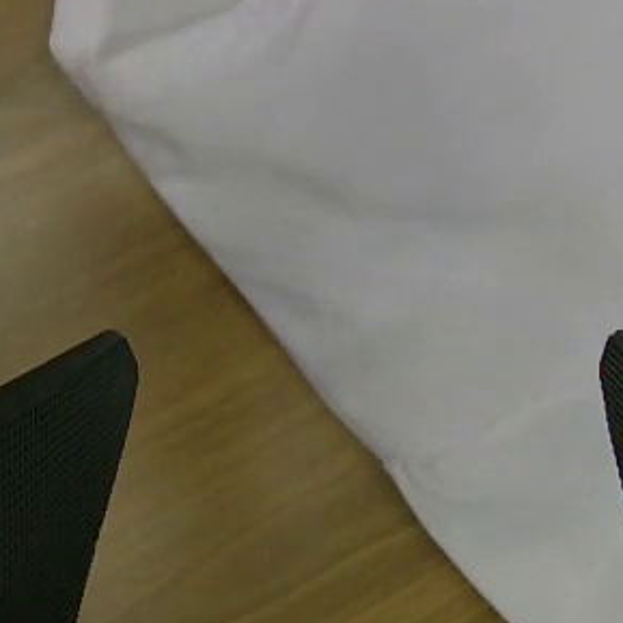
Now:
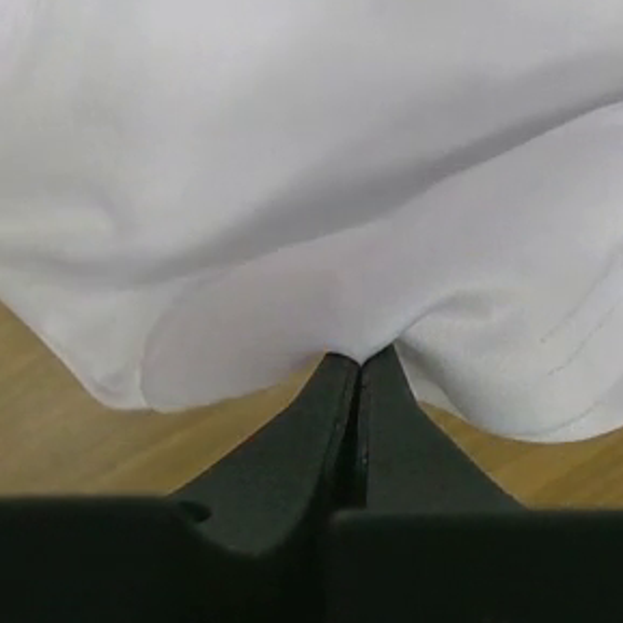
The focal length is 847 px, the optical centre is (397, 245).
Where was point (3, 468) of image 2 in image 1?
[223, 557]
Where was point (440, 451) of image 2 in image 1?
on the gripper
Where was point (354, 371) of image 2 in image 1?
on the gripper
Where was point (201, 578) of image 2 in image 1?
on the gripper
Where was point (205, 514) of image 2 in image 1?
on the gripper
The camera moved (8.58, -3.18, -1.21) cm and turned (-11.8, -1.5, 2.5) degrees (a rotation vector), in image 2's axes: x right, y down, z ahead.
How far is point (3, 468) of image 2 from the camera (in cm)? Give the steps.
Same point in image 1: (223, 557)
Lens distortion: small
With the camera's turn undone = (223, 557) rotated by (11.8, 1.5, -2.5) degrees = (264, 376)
Shift in x = 264 - 3 = 261 px
Pixels from centre = 264 - 397 = -133 px
Depth = (focal length × move right - pixels from centre × move ahead) / shift = (847 × 8.58 - (-133) × (-1.21)) / 261 = (7267.26 - 160.93) / 261 = 7106.33 / 261 = 27.2 cm
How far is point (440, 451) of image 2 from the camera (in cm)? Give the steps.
Same point in image 1: it moves with the camera, so can't triangulate
Depth ≈ 9.2 cm
